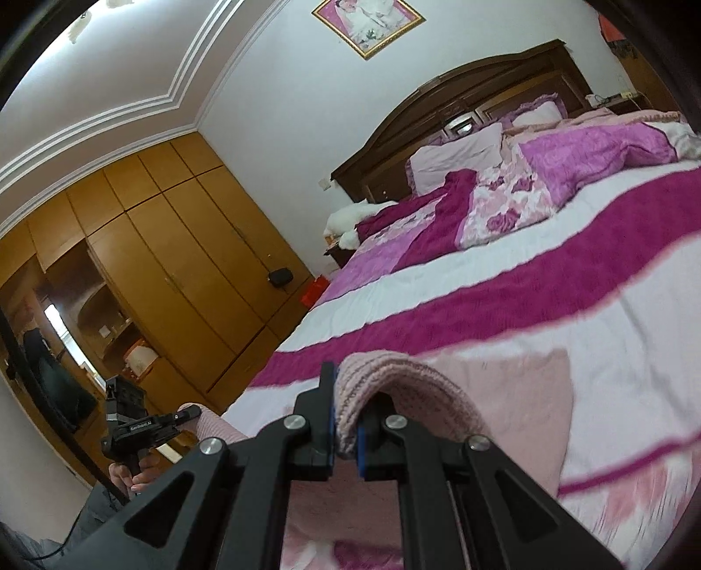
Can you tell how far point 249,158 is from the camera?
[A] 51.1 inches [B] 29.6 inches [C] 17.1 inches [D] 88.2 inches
[D] 88.2 inches
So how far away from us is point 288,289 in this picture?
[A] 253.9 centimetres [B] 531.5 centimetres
[A] 253.9 centimetres
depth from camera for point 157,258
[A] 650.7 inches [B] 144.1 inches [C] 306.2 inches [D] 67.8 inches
[D] 67.8 inches
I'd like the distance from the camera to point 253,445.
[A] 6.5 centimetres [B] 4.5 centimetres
[A] 6.5 centimetres
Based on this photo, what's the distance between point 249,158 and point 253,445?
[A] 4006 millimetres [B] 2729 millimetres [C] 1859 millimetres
[B] 2729 millimetres
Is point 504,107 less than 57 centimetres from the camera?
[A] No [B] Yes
[A] No
